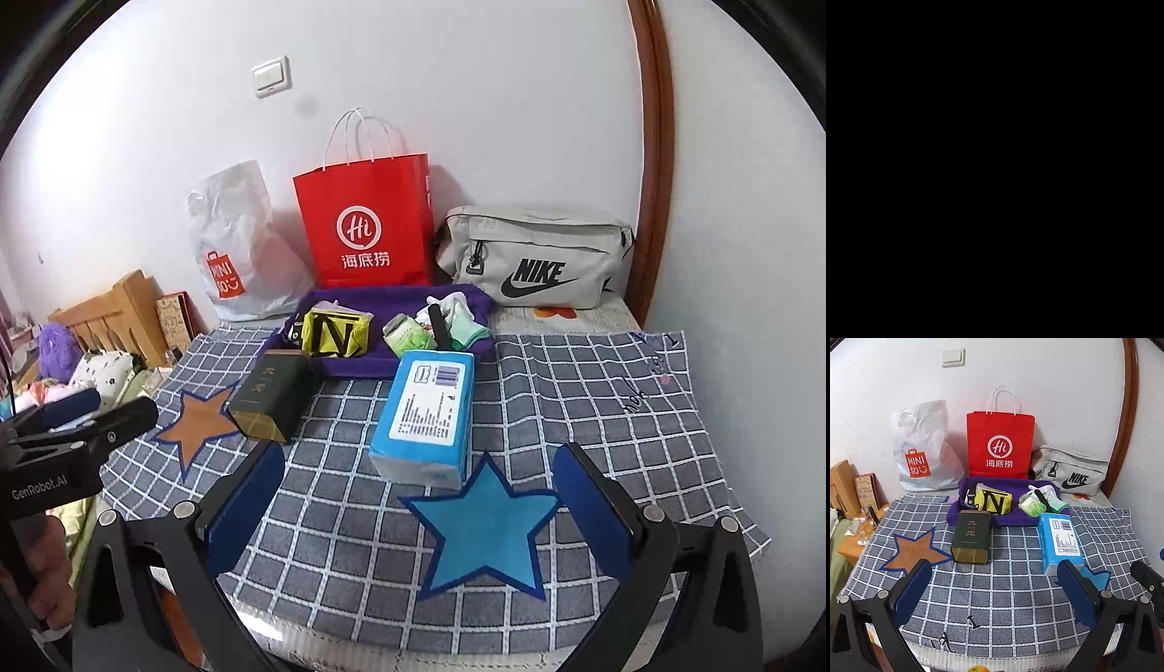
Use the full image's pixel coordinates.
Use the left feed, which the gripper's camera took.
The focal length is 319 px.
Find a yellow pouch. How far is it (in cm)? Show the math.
Pixel: (336, 334)
Opposite edges: (301, 331), (367, 337)
Apparent span = √((367 - 301)² + (337 - 331)²) = 66 px
Physical span ≈ 10.5 cm
Distance from the camera = focal length · physical span / apparent span = 319 · 10.5 / 66 = 50.8 cm
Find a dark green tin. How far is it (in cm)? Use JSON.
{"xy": [271, 396], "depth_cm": 35.5}
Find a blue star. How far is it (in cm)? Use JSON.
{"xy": [480, 527], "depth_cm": 27.1}
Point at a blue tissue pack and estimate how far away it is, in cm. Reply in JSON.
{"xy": [427, 413], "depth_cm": 32.3}
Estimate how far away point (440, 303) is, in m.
0.53
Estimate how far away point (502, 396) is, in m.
0.41
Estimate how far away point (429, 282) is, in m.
0.60
